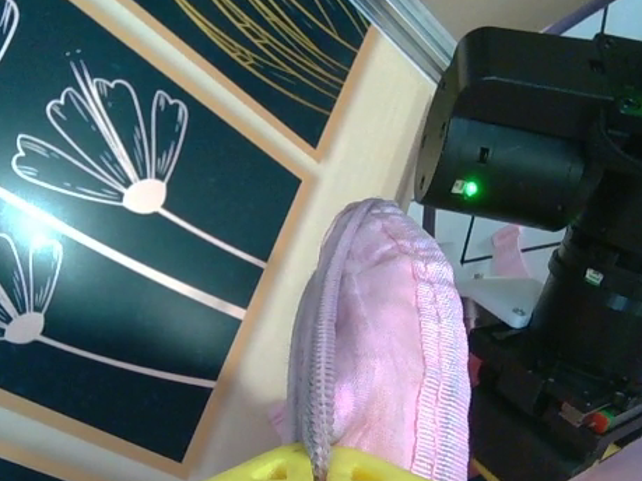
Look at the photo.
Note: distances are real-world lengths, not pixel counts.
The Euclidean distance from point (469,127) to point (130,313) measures 35.1 cm.
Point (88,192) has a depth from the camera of 45.9 cm.
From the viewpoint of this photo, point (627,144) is 19.8 cm away.
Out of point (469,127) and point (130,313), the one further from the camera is point (130,313).
